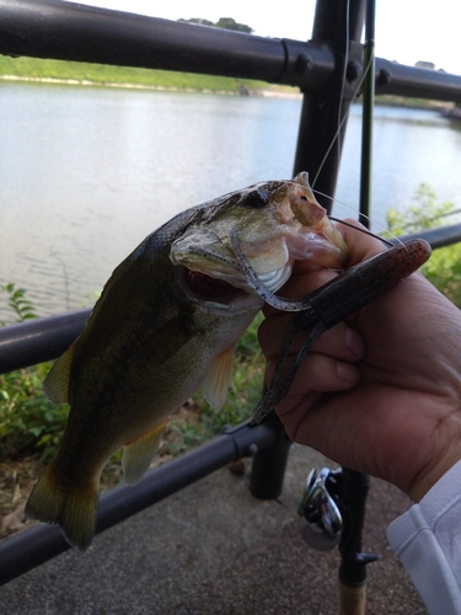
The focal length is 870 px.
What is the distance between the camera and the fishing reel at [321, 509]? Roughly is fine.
Its depth is about 89 cm.
